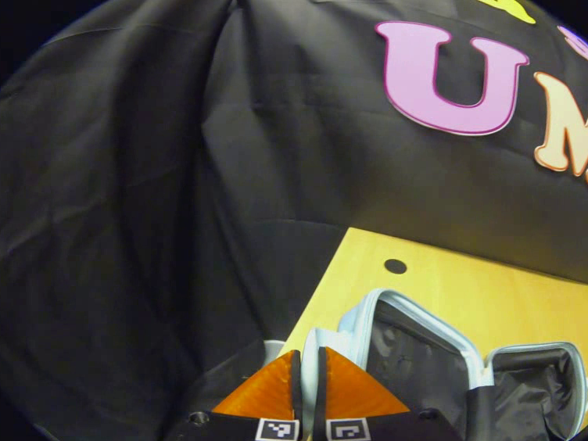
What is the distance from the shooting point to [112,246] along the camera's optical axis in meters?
0.425

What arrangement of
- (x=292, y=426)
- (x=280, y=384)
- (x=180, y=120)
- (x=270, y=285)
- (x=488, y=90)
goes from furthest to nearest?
(x=270, y=285) → (x=180, y=120) → (x=488, y=90) → (x=280, y=384) → (x=292, y=426)

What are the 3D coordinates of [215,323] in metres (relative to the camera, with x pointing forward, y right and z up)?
(0.747, -0.272, -0.383)

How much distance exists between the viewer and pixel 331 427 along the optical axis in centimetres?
5.3

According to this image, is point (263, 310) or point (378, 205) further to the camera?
point (263, 310)

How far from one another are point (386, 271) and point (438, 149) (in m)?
0.309

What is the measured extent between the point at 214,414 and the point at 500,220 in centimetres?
63.9

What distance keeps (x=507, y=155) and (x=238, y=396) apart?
1.975ft

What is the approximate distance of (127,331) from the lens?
17.84 inches

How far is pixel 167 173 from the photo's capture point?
53.7 centimetres

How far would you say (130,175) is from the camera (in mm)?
442

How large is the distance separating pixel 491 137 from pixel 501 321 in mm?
413

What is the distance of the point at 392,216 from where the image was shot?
57.0 centimetres

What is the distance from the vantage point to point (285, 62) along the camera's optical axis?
467 millimetres

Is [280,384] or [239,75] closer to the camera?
[280,384]

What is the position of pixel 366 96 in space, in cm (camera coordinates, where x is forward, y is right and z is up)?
(44.8, 14.2, 29.8)

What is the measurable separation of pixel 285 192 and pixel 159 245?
0.355 metres

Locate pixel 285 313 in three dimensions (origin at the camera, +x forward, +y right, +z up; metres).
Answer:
(0.891, -0.039, -0.402)

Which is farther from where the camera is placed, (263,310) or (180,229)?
(263,310)

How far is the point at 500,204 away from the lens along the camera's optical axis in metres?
0.422

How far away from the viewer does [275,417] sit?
0.064 metres

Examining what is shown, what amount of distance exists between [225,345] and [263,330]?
198mm

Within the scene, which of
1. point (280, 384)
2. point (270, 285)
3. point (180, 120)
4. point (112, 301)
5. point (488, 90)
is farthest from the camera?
point (270, 285)
